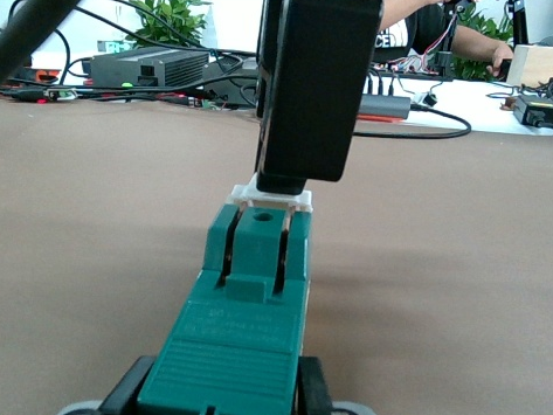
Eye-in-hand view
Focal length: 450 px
The surface at 338,239 is more remote from the camera than the load switch @ 237,348 by 14.4 cm.
The surface at 4,147 is more remote from the camera than the surface at 402,410 by 26.1 cm.
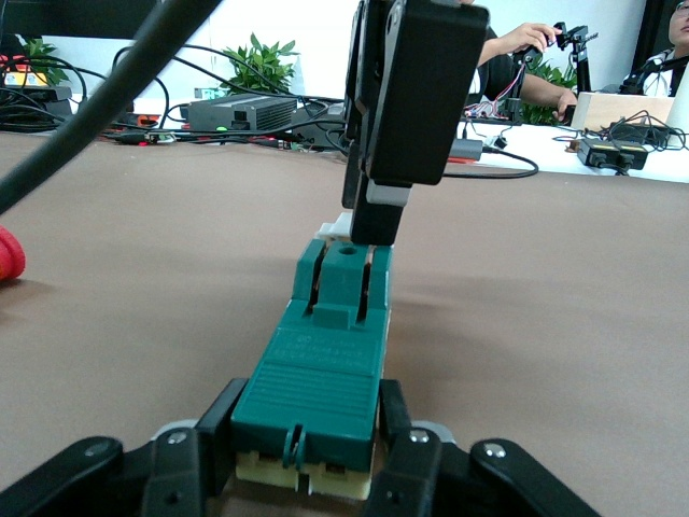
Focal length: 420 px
The surface at 449,220 is more remote from the camera than the surface at 0,211 by 24.9 cm.
The surface at 64,201 is more remote from the camera than the surface at 408,67 by 22.7 cm.
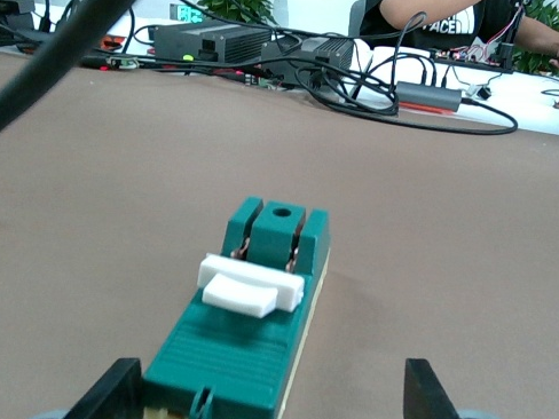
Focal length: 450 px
The surface at 29,332 is more remote from the camera than the switch @ 246,325 by 2.9 cm.
